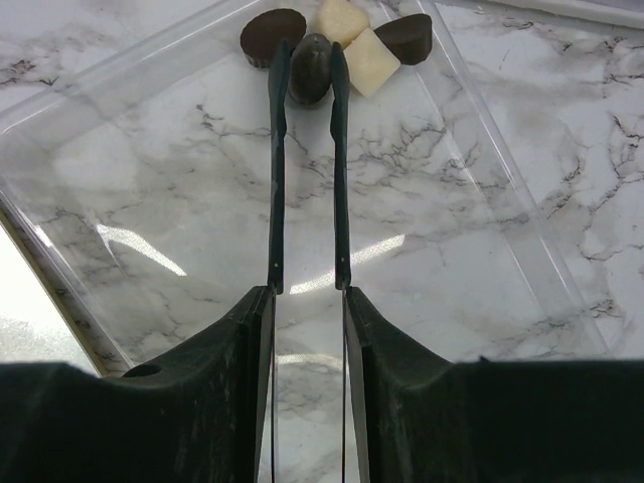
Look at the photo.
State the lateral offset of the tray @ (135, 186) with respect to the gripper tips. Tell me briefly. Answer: 0.096m left, approximately.
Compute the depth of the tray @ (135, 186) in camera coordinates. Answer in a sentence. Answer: I'd estimate 0.211m.
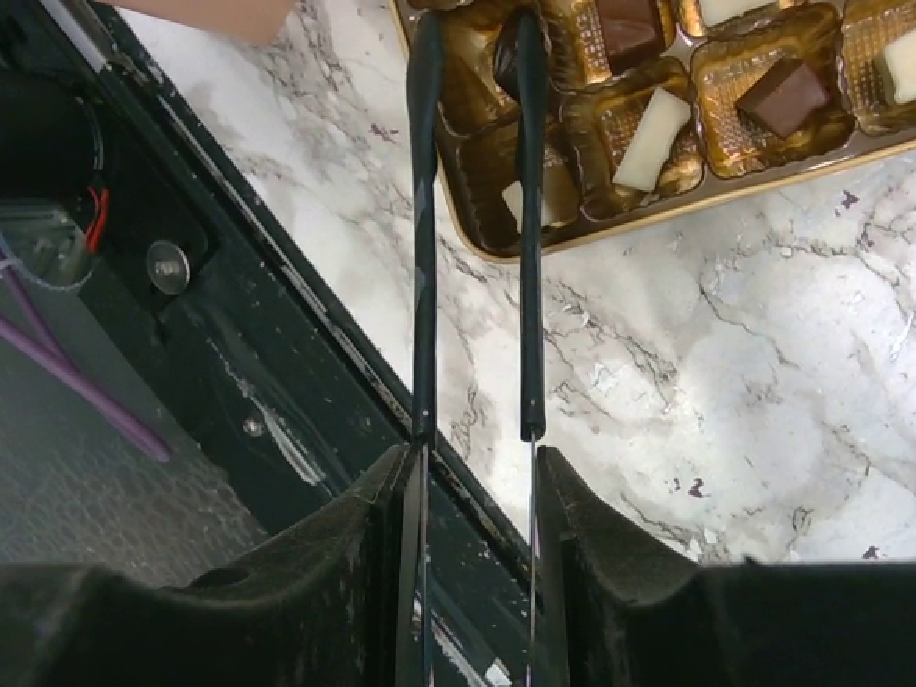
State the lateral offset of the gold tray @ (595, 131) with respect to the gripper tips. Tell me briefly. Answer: 0.040m right, approximately.
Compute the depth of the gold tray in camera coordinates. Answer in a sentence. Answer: I'd estimate 0.227m.
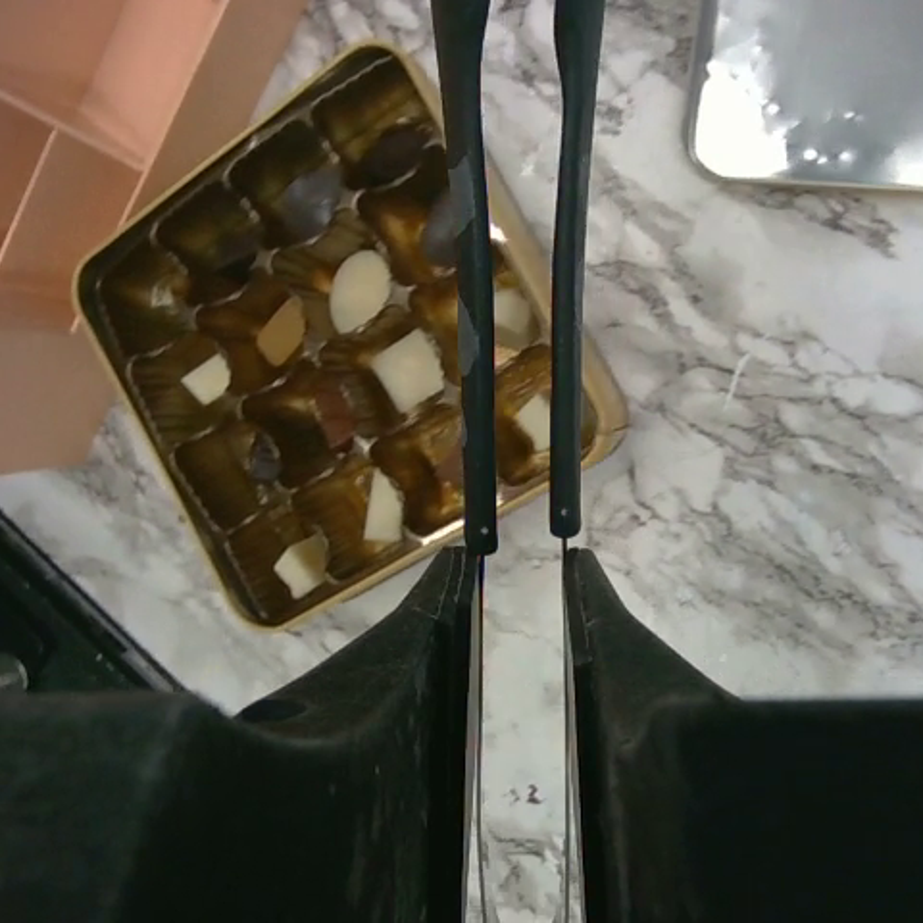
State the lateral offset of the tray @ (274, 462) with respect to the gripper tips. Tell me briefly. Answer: 0.114m left, approximately.
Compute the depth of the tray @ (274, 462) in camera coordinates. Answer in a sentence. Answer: I'd estimate 0.321m.
